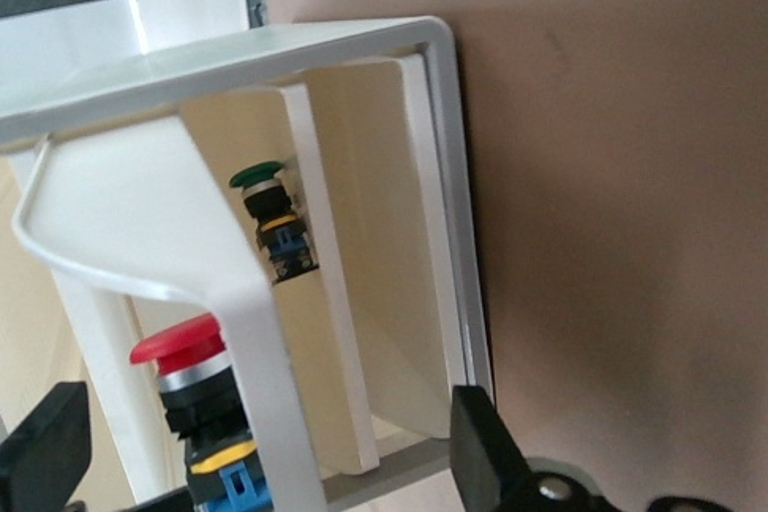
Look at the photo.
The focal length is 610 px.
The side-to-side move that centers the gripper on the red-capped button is 2.9 cm left.
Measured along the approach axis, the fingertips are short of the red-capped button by 3.0 cm.
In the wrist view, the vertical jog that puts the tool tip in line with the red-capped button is 1.0 cm up.
